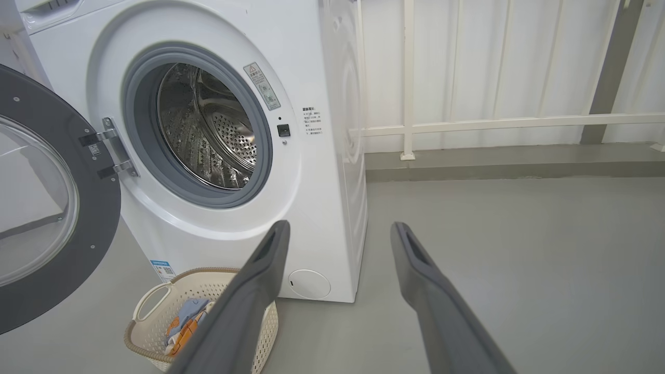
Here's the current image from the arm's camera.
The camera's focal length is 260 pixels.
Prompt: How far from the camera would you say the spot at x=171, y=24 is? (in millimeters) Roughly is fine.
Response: 420 millimeters

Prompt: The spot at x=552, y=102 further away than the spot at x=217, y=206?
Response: Yes

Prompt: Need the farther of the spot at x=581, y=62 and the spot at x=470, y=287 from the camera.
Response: The spot at x=581, y=62

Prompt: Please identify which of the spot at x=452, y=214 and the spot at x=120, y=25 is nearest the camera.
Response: The spot at x=120, y=25

